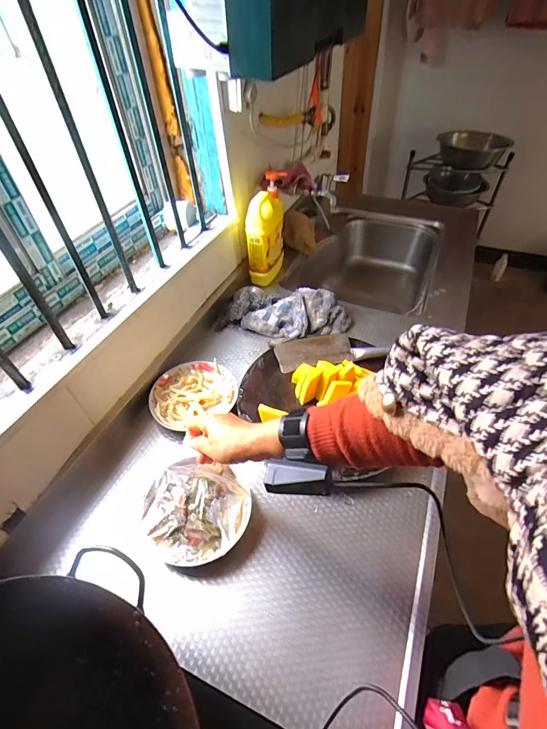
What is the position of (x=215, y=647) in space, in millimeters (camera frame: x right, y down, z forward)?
(-75, 366, 460)

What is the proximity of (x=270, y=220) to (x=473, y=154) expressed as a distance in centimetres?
134.4

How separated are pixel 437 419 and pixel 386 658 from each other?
0.36 metres

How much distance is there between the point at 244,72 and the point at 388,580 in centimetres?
78.9

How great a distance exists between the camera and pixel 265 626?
47.6 cm

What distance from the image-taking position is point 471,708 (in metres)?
0.33

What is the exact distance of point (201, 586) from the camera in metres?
0.51

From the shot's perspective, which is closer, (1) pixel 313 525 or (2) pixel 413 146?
(1) pixel 313 525

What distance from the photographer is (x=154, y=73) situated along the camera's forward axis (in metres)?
0.76

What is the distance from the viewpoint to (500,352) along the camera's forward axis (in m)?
0.24

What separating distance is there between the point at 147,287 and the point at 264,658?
62.5 centimetres

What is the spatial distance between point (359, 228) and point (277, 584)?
3.730ft

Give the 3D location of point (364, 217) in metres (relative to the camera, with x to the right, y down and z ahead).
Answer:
(0.314, -0.507, 1.274)

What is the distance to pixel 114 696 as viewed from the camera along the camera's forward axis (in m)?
0.37

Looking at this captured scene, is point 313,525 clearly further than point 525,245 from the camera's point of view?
No

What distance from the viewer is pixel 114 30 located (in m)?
0.71

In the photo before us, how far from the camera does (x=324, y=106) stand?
113.3cm

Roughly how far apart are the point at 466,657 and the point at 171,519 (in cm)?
40.1

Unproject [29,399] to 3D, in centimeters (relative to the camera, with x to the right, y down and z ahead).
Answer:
(-35.4, 5.2, 52.6)

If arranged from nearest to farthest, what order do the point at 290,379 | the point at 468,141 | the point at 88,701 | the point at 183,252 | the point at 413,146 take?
the point at 88,701, the point at 290,379, the point at 183,252, the point at 468,141, the point at 413,146

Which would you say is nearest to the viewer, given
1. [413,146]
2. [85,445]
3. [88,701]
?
[88,701]

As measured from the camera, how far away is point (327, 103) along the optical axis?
1.14 metres

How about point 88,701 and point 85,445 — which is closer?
point 88,701
